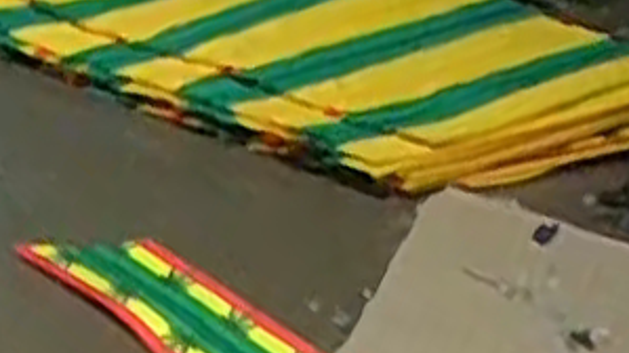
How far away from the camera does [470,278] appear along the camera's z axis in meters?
0.55

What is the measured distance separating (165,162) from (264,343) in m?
0.14

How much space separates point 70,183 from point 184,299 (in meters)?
0.10

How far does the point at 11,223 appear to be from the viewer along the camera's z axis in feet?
1.76

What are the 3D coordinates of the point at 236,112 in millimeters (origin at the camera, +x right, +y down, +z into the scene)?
(-37, -30, 612)

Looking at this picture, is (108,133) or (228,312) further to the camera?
(108,133)

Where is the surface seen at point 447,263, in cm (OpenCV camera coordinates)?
(5.6, 3.7, 55.4)

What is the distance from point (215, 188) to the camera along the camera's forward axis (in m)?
0.59

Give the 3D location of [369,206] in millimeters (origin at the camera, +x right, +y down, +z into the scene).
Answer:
(25, 14, 591)

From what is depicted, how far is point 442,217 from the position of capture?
1.919 ft

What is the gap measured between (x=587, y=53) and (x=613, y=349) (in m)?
0.20

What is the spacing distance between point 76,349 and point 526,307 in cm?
18.6

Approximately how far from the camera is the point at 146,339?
0.49 m

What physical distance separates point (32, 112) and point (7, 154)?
1.50 inches

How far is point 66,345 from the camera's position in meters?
0.48

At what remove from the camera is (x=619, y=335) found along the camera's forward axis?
53.1cm

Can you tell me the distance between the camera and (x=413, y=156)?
23.07 inches

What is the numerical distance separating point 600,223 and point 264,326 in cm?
18.2

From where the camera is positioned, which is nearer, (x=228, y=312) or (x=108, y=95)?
(x=228, y=312)

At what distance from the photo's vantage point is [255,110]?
612 mm
